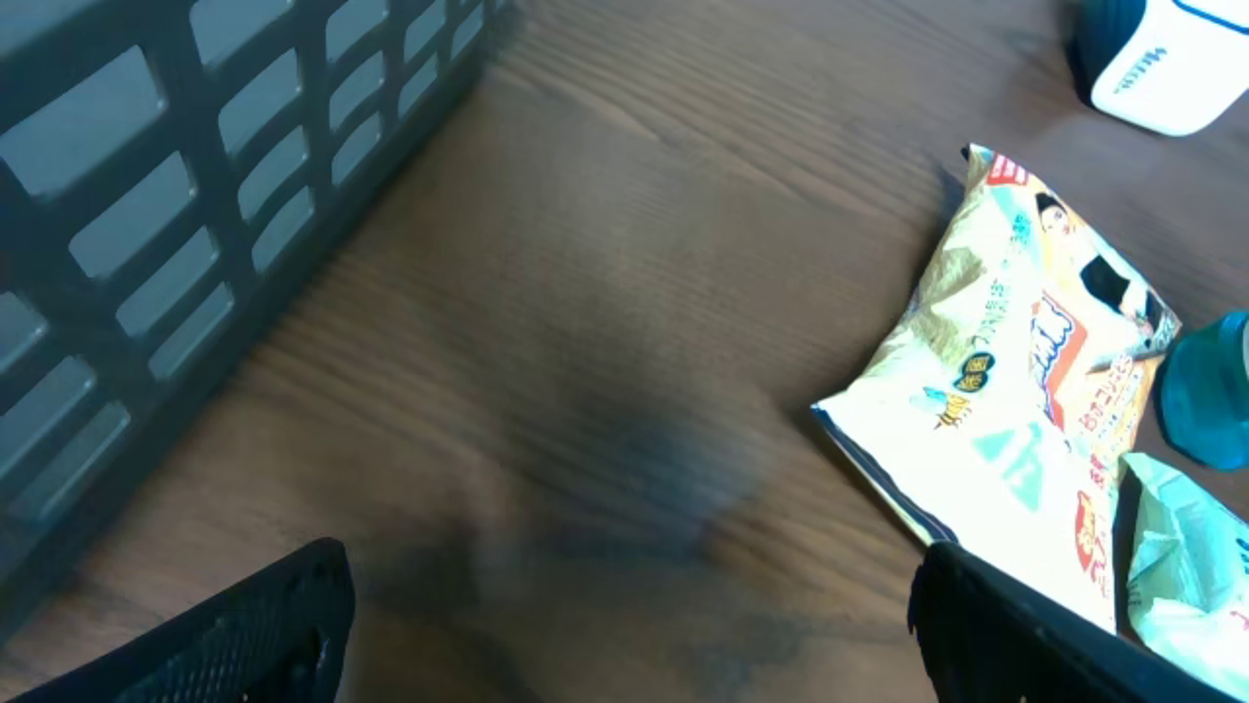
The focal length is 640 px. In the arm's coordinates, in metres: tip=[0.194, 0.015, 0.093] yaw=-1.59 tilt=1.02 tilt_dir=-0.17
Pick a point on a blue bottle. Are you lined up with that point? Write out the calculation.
Blue bottle: at (1208, 381)
Spot straight below the gripper: (535, 649)
Gap right in the picture ≈ 0.279 m
Gap up in the picture ≈ 0.112 m
Picture right, in the arm's axes = (cos(yaw), sin(yaw)) = (cos(-1.59), sin(-1.59)) = (-0.019, -1.000)
Picture up, in the arm's axes = (-sin(yaw), cos(yaw)) = (1.000, -0.019)
Move = gap right × picture right + gap up × picture up = 0.279 × (-0.019, -1.000) + 0.112 × (1.000, -0.019) = (0.107, -0.281) m
Target = tip + move = (0.194, 0.015) + (0.107, -0.281) = (0.301, -0.266) m
Length of the move = √(0.107² + (-0.281)²) = 0.301 m
Lined up (within 0.02 m)? 0.301 ≥ 0.02, so no
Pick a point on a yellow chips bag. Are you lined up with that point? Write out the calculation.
Yellow chips bag: at (1015, 391)
Spot straight below the gripper: (535, 649)
Gap right in the picture ≈ 0.147 m
Gap up in the picture ≈ 0.079 m
Picture right, in the arm's axes = (cos(yaw), sin(yaw)) = (cos(-1.59), sin(-1.59)) = (-0.019, -1.000)
Picture up, in the arm's axes = (-sin(yaw), cos(yaw)) = (1.000, -0.019)
Move = gap right × picture right + gap up × picture up = 0.147 × (-0.019, -1.000) + 0.079 × (1.000, -0.019) = (0.076, -0.149) m
Target = tip + move = (0.194, 0.015) + (0.076, -0.149) = (0.270, -0.134) m
Length of the move = √(0.076² + (-0.149)²) = 0.167 m
Lined up (within 0.02 m)? 0.167 ≥ 0.02, so no
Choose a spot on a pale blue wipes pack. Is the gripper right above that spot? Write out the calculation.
Pale blue wipes pack: at (1187, 573)
Spot straight below the gripper: (535, 649)
Gap right in the picture ≈ 0.216 m
Gap up in the picture ≈ 0.028 m
Picture right, in the arm's axes = (cos(yaw), sin(yaw)) = (cos(-1.59), sin(-1.59)) = (-0.019, -1.000)
Picture up, in the arm's axes = (-sin(yaw), cos(yaw)) = (1.000, -0.019)
Move = gap right × picture right + gap up × picture up = 0.216 × (-0.019, -1.000) + 0.028 × (1.000, -0.019) = (0.024, -0.217) m
Target = tip + move = (0.194, 0.015) + (0.024, -0.217) = (0.218, -0.202) m
Length of the move = √(0.024² + (-0.217)²) = 0.218 m
Lined up (within 0.02 m)? 0.218 ≥ 0.02, so no
